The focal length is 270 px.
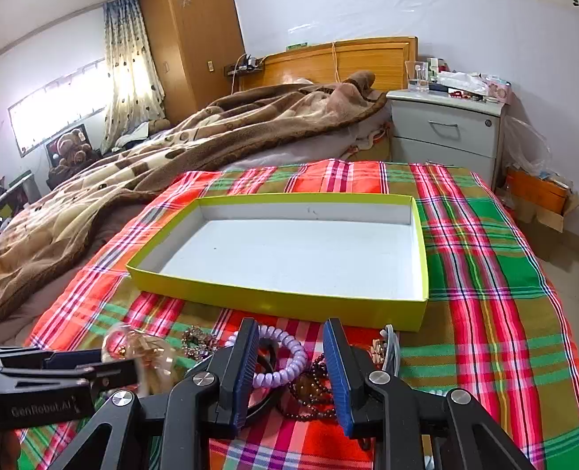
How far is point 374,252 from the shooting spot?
0.25 metres

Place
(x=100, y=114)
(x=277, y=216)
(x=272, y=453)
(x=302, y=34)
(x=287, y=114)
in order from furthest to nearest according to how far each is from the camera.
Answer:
(x=100, y=114) > (x=302, y=34) > (x=287, y=114) > (x=277, y=216) > (x=272, y=453)

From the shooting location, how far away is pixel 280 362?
0.18 meters

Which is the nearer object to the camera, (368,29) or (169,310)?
(169,310)

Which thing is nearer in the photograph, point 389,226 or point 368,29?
point 389,226

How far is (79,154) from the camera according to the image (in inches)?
64.02

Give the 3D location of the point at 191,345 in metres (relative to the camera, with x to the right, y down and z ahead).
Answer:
(-0.079, 0.087, 0.197)

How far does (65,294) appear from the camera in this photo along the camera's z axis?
279 millimetres

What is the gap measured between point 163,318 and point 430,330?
0.751ft

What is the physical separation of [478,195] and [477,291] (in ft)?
0.62

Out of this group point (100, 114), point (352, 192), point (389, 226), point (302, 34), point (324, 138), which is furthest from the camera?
point (100, 114)

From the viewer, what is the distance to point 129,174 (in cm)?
84.2

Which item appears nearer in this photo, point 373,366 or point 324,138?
point 373,366

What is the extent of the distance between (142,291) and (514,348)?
351 millimetres

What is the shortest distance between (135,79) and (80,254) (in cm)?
238.4

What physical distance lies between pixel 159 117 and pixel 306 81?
162.1 cm

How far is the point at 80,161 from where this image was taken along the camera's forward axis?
5.436 feet

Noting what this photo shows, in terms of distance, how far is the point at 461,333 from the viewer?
16.1cm

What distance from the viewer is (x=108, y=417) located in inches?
1.97

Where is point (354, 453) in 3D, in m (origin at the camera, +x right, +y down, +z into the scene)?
(0.037, 0.120, 0.113)

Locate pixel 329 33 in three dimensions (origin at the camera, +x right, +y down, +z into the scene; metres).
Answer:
(0.243, -1.239, 1.325)

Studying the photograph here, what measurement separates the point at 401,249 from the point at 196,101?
206.8 cm

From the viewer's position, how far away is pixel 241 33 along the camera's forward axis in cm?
179.8
